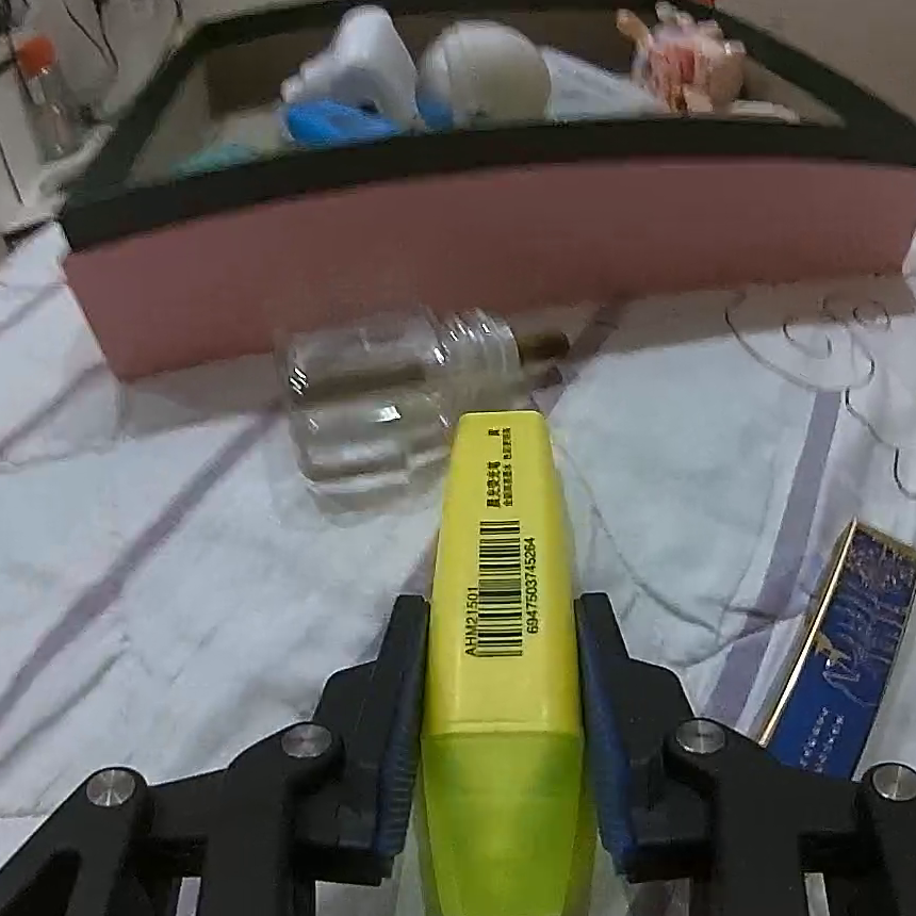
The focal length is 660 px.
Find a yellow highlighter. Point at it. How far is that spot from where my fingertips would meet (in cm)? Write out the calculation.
Where the fingertips would meet: at (492, 616), depth ≈ 13.1 cm
Yellow highlighter: at (501, 718), depth ≈ 9.3 cm
Forward = object depth − fingertip depth = 9.3 − 13.1 = -3.8 cm
Right of the fingertips ≈ 0.1 cm
Down from the fingertips ≈ 0.6 cm
Straight-line distance = √(forward² + right² + down²) = √((-3.8)² + 0.1² + 0.6²) = 3.8 cm
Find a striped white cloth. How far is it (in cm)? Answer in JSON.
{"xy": [63, 573], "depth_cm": 12.6}
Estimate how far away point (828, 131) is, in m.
0.162
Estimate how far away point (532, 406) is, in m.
0.161
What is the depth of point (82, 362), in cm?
17.4
